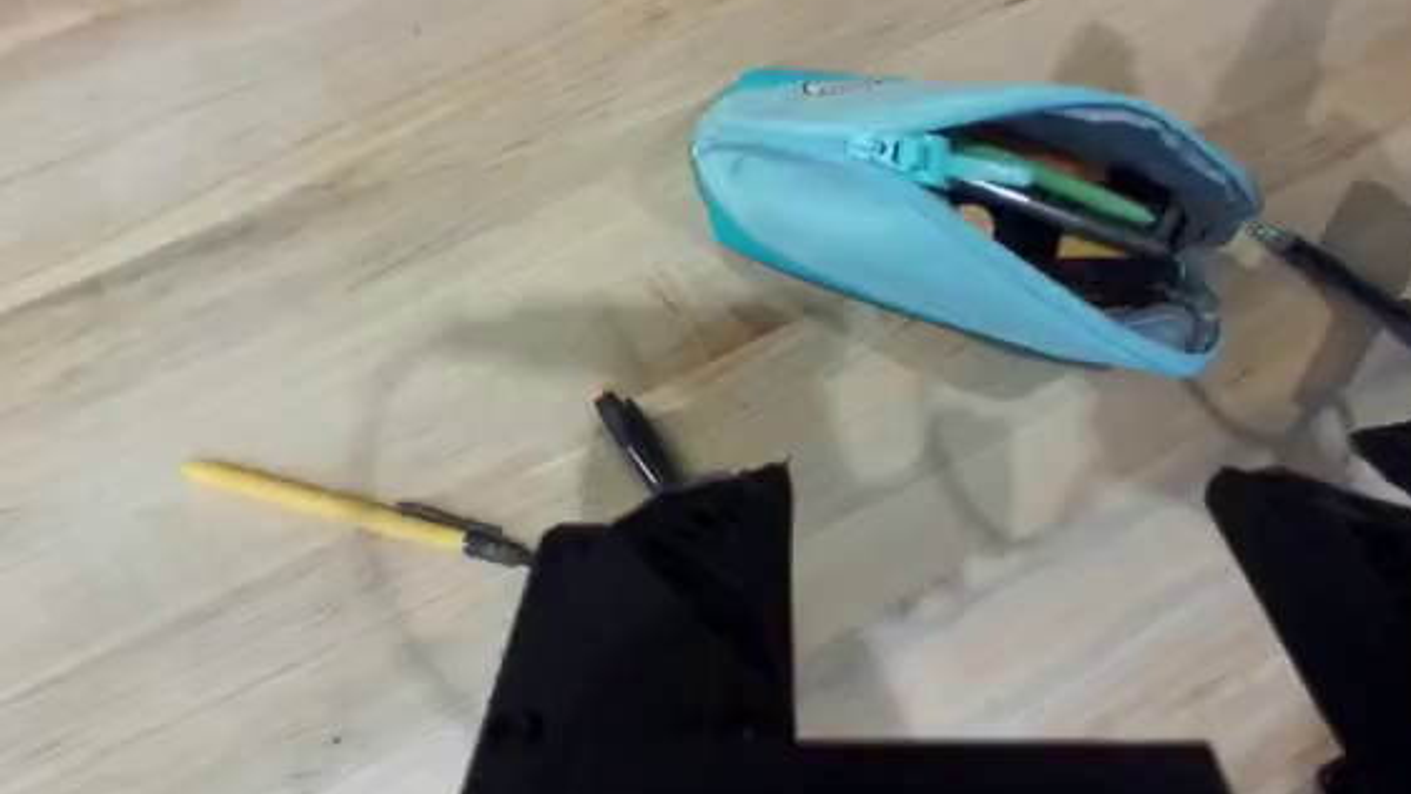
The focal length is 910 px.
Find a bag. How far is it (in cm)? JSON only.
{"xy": [822, 146], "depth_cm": 32.7}
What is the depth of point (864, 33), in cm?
41.7
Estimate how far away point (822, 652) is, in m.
0.419
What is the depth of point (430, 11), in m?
0.386
